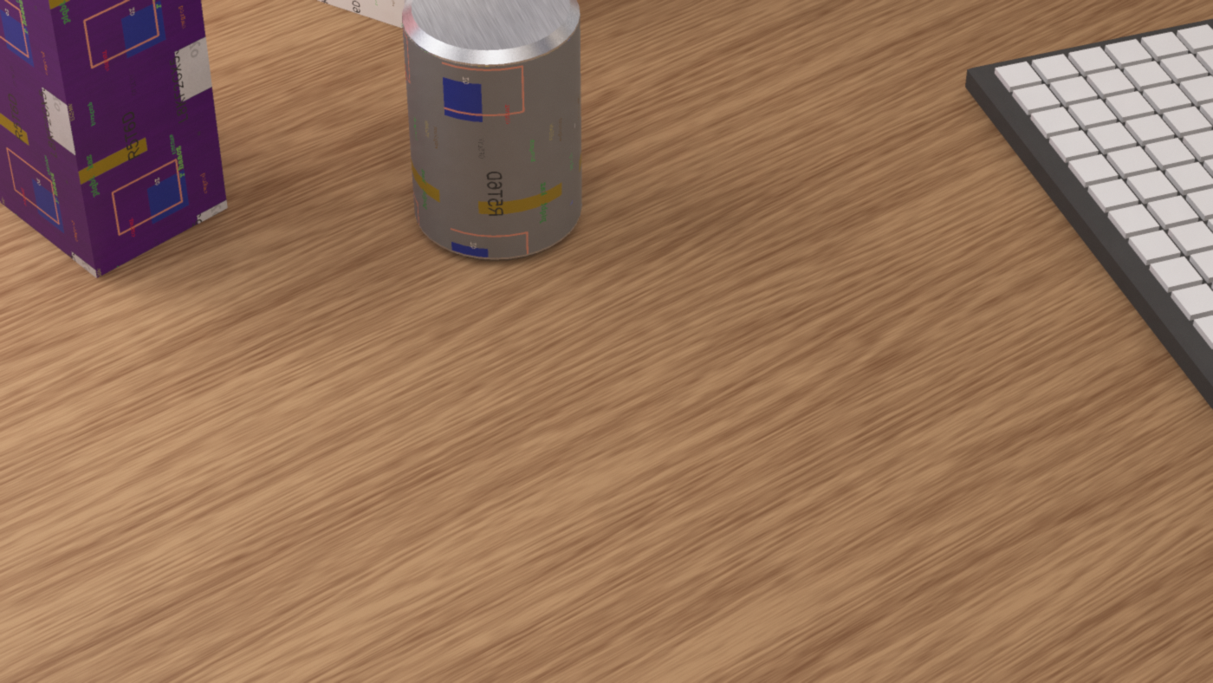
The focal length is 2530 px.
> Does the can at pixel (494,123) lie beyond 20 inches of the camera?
Yes
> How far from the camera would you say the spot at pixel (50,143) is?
41.7 inches.
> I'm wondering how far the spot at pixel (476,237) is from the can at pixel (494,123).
Looks like 2.4 inches.
